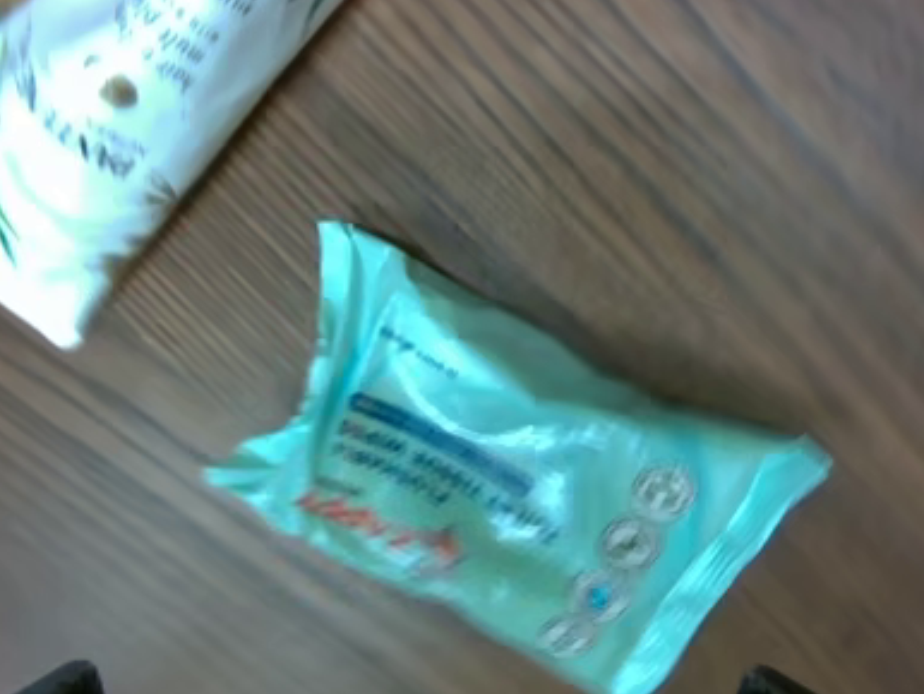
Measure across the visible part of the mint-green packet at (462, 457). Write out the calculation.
Actual span ≈ 11.3 cm
Edge pixels: (307, 385), (729, 582)
Span in the image = √((729 − 307)² + (582 − 385)²) = 466 px
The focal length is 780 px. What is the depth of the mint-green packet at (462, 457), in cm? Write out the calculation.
Depth = focal length × actual span / span in the image = 780 × 11.3 / 466 = 18.9 cm
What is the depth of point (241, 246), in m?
0.213
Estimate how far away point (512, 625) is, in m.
0.199
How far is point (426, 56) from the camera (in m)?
0.189
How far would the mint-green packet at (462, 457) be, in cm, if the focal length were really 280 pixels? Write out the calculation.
Depth = focal length × actual span / span in the image = 280 × 11.3 / 466 = 6.8 cm
